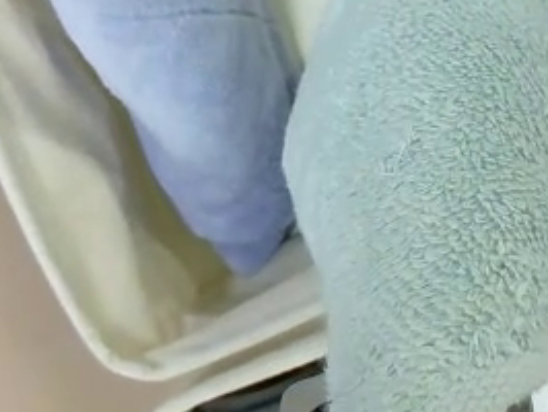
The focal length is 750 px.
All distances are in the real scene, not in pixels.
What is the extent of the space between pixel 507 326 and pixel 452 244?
0.53 inches

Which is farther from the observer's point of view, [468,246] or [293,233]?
[293,233]

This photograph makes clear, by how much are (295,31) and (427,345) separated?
0.317 metres

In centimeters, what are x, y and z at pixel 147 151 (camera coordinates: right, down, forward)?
(-6.2, -2.5, 36.1)

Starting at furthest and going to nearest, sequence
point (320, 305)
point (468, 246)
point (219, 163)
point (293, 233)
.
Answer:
point (293, 233)
point (219, 163)
point (320, 305)
point (468, 246)

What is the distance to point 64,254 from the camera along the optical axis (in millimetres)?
312

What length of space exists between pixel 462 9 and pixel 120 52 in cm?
19.8

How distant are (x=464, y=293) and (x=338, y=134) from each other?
0.121ft

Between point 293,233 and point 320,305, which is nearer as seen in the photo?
point 320,305

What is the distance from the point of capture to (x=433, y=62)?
113 mm

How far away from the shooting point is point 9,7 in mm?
329

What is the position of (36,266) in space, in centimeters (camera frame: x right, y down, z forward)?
(-15.4, 4.1, 46.9)

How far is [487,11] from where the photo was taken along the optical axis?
11.8cm

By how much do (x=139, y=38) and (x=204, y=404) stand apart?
0.161 meters

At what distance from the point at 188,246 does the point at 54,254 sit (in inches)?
4.31

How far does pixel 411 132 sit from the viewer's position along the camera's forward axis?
0.109 m

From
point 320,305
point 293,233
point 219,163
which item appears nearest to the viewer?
point 320,305

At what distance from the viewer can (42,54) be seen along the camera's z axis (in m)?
0.340

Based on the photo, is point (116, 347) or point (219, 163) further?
point (219, 163)

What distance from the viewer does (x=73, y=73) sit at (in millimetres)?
356

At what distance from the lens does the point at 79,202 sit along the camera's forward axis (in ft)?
1.079

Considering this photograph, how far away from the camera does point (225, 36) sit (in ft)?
1.015

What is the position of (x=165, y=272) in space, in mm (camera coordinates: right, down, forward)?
(-54, 33, 368)
